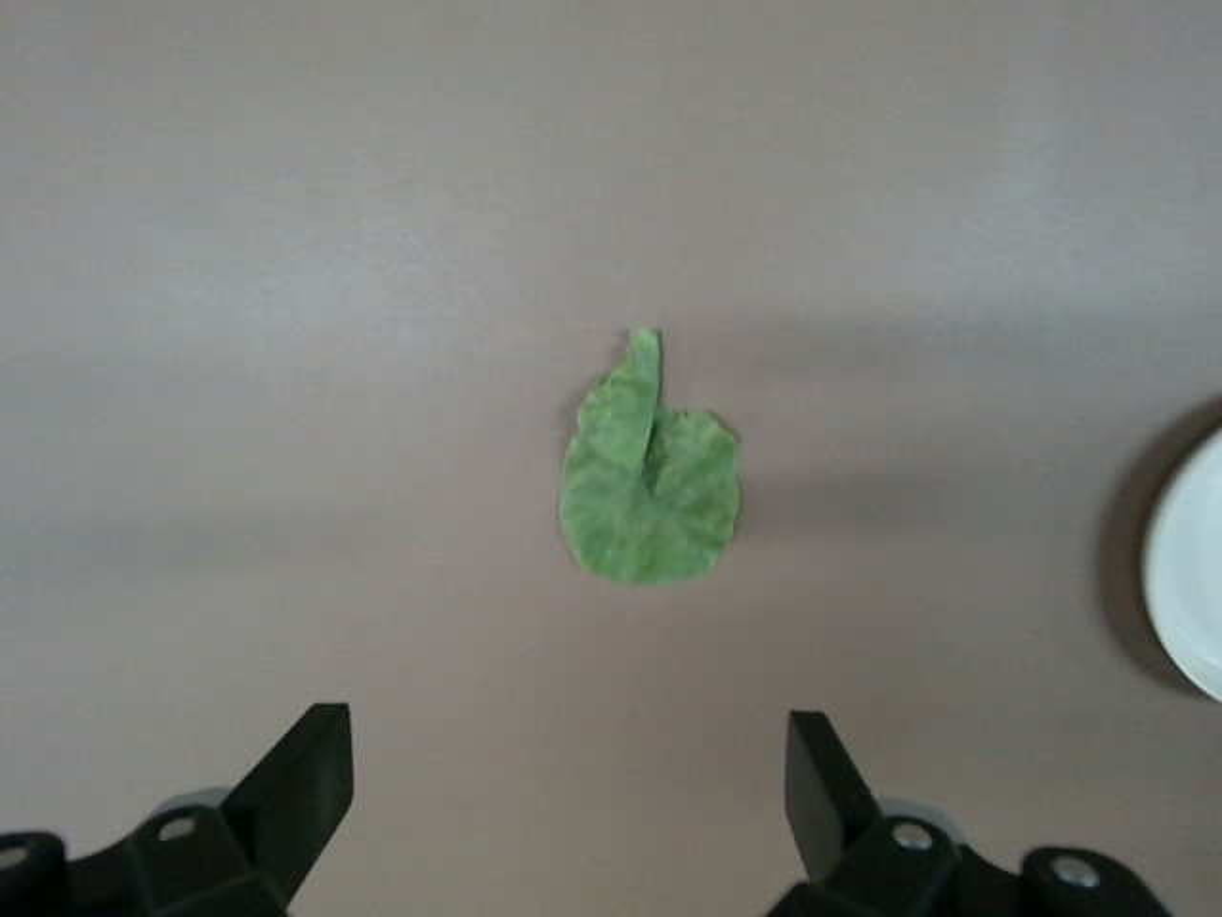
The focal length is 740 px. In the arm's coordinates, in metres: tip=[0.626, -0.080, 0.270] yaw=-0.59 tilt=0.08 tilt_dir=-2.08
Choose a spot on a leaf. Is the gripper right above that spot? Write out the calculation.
Leaf: at (650, 478)
Spot straight below the gripper: (595, 498)
Offset right in the image ≈ 0.031 m
Offset up in the image ≈ 0.010 m
Image right, in the arm's axes = (cos(yaw), sin(yaw)) = (cos(-0.59), sin(-0.59)) = (0.831, -0.556)
Image up, in the arm's axes = (-sin(yaw), cos(yaw)) = (0.556, 0.831)
Move = offset right * image right + offset up * image up = 0.031 * (0.831, -0.556) + 0.010 * (0.556, 0.831) = (0.031, -0.009) m
Goal = tip + move = (0.626, -0.080) + (0.031, -0.009) = (0.657, -0.089) m
Distance to move = sqrt(0.031^2 + (-0.009)^2) = 0.032 m
Lined up (within 0.02 m)? 0.032 >= 0.02, so no
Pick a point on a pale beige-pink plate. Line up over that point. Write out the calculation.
Pale beige-pink plate: at (1186, 568)
Spot straight below the gripper: (595, 498)
Offset right in the image ≈ 0.343 m
Offset up in the image ≈ -0.048 m
Image right, in the arm's axes = (cos(yaw), sin(yaw)) = (cos(-0.59), sin(-0.59)) = (0.831, -0.556)
Image up, in the arm's axes = (-sin(yaw), cos(yaw)) = (0.556, 0.831)
Move = offset right * image right + offset up * image up = 0.343 * (0.831, -0.556) + (-0.048) * (0.556, 0.831) = (0.258, -0.231) m
Goal = tip + move = (0.626, -0.080) + (0.258, -0.231) = (0.884, -0.311) m
Distance to move = sqrt(0.258^2 + (-0.231)^2) = 0.346 m
Lined up before the move (within 0.02 m)? 0.346 >= 0.02, so no
